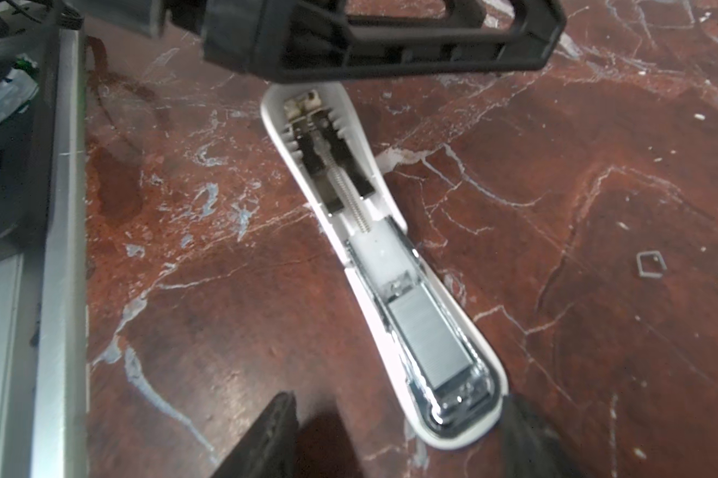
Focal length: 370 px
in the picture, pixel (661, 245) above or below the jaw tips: above
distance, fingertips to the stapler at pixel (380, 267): 4.0 cm
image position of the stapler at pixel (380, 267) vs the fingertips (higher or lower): higher
